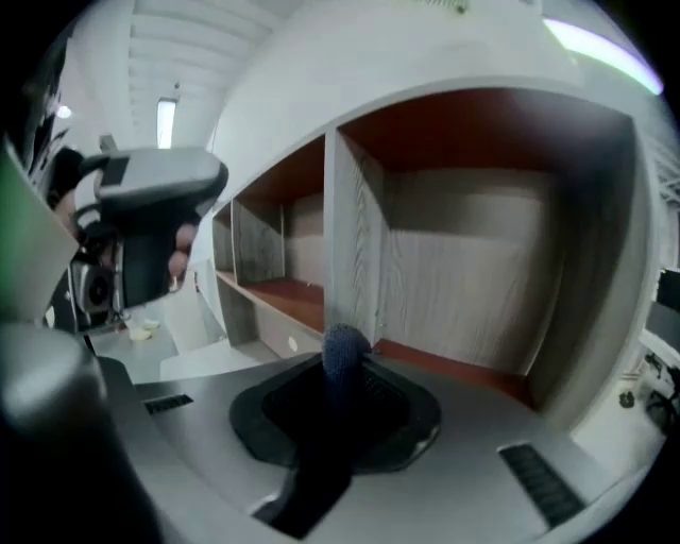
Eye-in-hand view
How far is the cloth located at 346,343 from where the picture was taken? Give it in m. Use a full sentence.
The camera is separated from the cloth located at 346,343 by 0.092 meters.
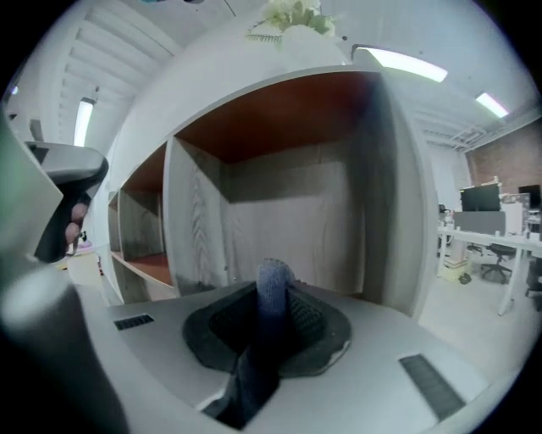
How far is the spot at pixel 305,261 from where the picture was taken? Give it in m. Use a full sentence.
The camera is separated from the spot at pixel 305,261 by 0.214 meters.
